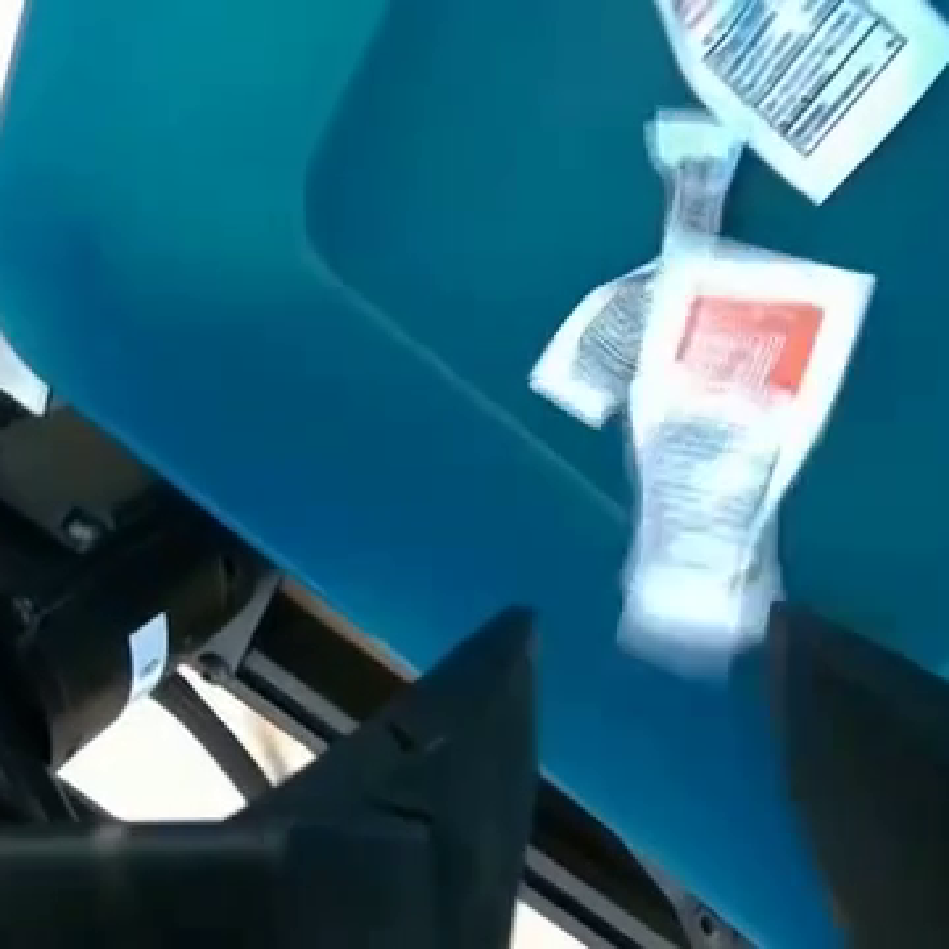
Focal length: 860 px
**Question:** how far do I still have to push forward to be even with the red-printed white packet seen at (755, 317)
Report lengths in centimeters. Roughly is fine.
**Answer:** about 6 centimeters

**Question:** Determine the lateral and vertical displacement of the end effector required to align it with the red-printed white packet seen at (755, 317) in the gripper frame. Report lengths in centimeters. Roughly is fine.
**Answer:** right 2 centimeters and up 3 centimeters

